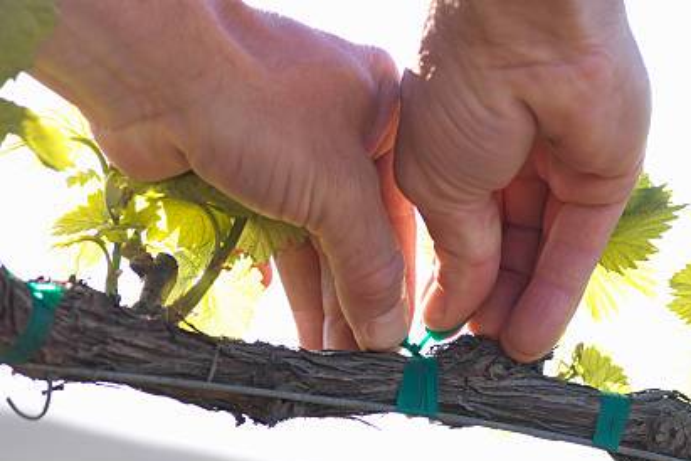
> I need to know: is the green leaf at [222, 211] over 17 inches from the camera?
yes
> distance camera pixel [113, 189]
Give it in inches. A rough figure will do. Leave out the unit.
26
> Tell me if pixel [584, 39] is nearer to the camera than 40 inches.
yes
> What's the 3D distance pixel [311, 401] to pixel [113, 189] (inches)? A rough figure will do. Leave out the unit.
4
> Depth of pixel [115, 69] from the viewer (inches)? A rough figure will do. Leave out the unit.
24
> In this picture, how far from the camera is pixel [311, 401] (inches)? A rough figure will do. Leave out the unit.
25
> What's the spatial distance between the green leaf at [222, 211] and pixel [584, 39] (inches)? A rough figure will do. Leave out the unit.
5
